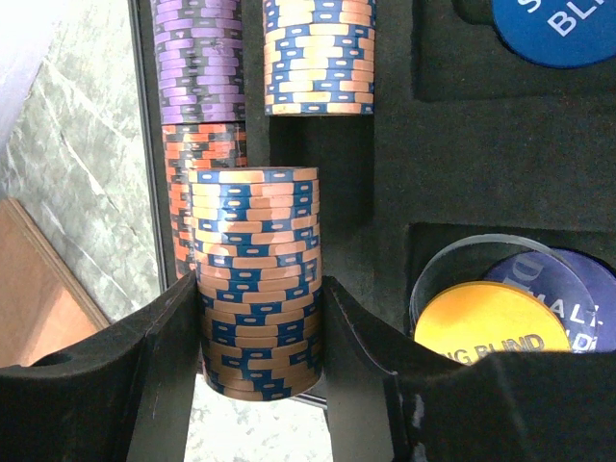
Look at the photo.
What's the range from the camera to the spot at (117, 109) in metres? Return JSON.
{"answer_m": 0.258}

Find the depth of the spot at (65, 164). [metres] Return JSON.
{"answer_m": 0.290}

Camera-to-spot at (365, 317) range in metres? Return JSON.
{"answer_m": 0.102}

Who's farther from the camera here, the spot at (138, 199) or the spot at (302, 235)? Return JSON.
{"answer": "spot at (138, 199)"}

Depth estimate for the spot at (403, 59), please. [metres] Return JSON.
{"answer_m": 0.136}

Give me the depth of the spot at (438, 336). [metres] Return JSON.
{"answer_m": 0.151}

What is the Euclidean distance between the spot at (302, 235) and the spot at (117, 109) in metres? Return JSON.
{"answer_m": 0.197}

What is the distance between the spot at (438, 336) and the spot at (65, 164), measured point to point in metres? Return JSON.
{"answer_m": 0.276}

